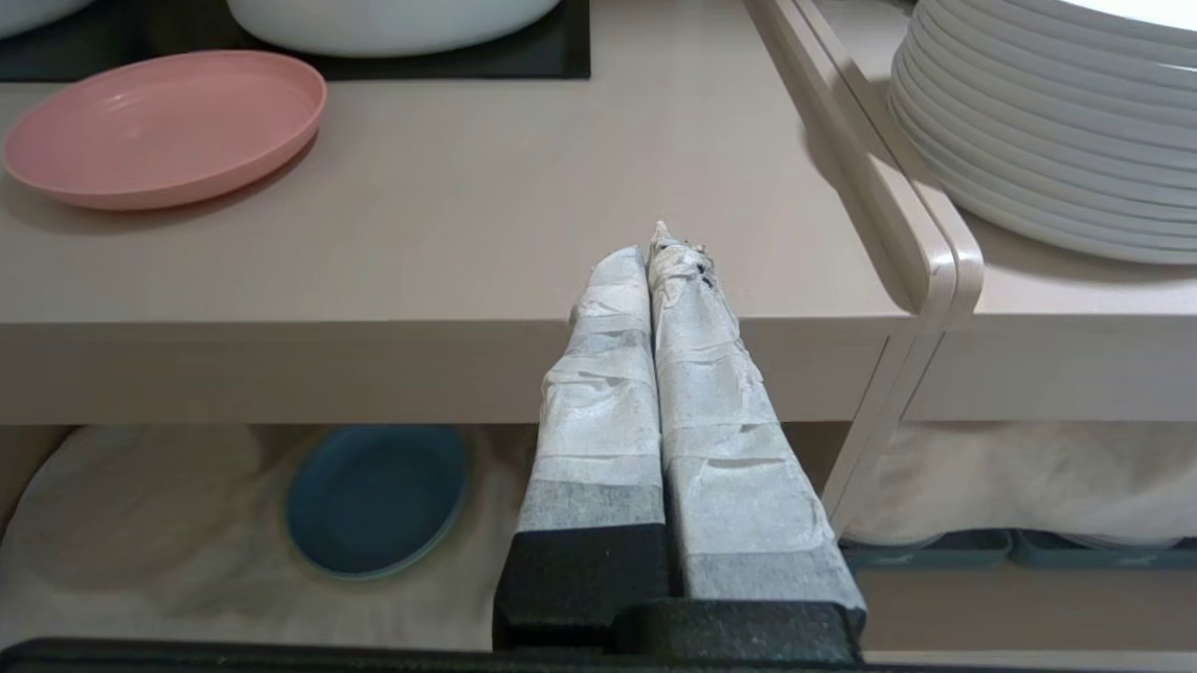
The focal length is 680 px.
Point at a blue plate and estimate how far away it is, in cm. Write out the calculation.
Position in the image: (376, 498)
Opposite edges: (286, 501), (460, 501)
Span in pixels = 460 - 286 = 174 px
Physical span ≈ 18.4 cm
Distance = focal length * physical span / span in pixels = 680 * 18.4 / 174 = 71.9 cm
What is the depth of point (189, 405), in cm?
35.7
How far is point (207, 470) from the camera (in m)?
0.724
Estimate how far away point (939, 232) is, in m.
0.324
